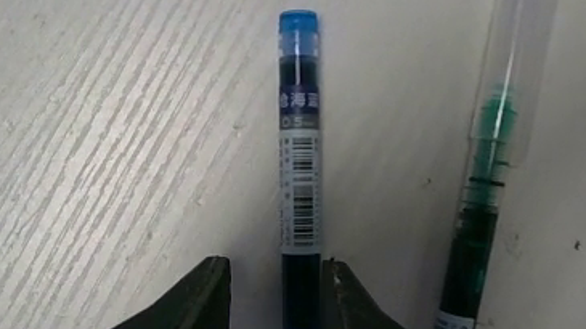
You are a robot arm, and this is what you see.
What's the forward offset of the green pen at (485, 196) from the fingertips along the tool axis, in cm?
1.8 cm.
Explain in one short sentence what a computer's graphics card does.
A graphics card processes and produces the images shown on a screen.
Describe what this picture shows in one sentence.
Two dark pens or refills, one with a blue end and a barcode label and the other with green parts and a clear cap, lie on a pale, grooved surface with black gripper fingers at the bottom edge.
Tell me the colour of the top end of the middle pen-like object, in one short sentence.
Its top end is blue.
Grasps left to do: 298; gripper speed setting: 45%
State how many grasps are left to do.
298 grasps
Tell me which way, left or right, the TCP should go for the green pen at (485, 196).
Right.
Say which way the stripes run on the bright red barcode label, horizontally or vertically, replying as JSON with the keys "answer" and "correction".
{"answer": "horizontally", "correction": "The barcode label is white, not bright red."}
